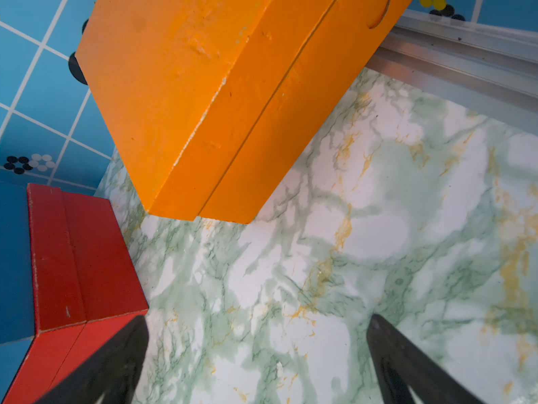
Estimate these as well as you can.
Input: If this shot were displayed unmirrored, unlike a selfie preview, is the orange shoebox near (219, 82) on the right or left of the red shoebox near (88, 296)?
[A] right [B] left
Output: [A] right
Input: If you number the objects in this photo along a horizontal line so that the red shoebox near (88, 296) gets a smaller number than the orange shoebox near (219, 82), do you start counting from the right or left?
[A] right [B] left
Output: [B] left
